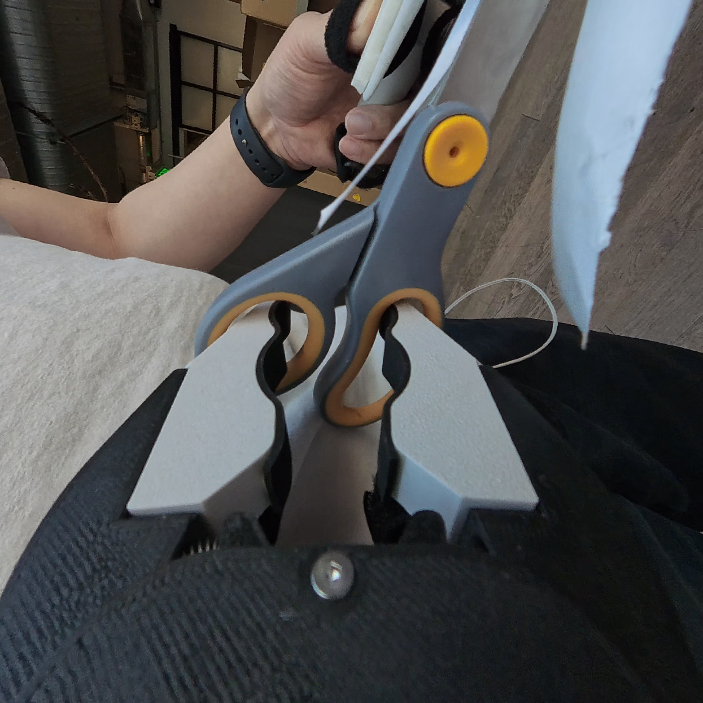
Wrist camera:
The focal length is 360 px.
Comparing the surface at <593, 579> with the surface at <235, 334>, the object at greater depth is the surface at <235, 334>.
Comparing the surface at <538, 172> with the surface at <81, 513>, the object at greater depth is the surface at <538, 172>.
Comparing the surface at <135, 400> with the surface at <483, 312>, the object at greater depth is the surface at <483, 312>.
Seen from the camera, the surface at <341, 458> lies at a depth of 0.150 meters.
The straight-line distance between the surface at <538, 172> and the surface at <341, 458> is 1.623 meters.
